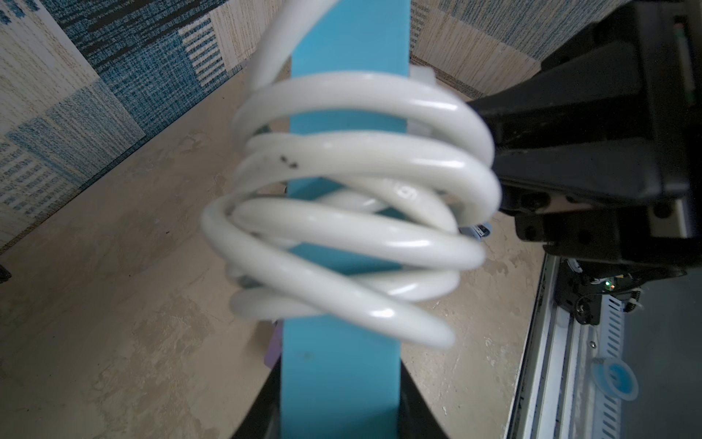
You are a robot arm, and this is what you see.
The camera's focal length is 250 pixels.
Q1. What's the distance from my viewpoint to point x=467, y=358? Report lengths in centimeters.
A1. Along the camera's viewing axis, point x=467, y=358 is 36.3 centimeters out.

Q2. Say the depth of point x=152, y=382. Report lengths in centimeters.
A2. Point x=152, y=382 has a depth from the camera of 30.4 centimeters.

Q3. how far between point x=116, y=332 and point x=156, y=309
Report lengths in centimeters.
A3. As the crow flies, point x=116, y=332 to point x=156, y=309 is 4.9 centimeters.

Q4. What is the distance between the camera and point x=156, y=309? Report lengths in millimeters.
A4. Point x=156, y=309 appears at a camera distance of 335 millimeters.

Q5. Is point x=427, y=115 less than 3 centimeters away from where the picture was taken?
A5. No.

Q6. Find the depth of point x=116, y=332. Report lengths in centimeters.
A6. The range from the camera to point x=116, y=332 is 31.9 centimeters.

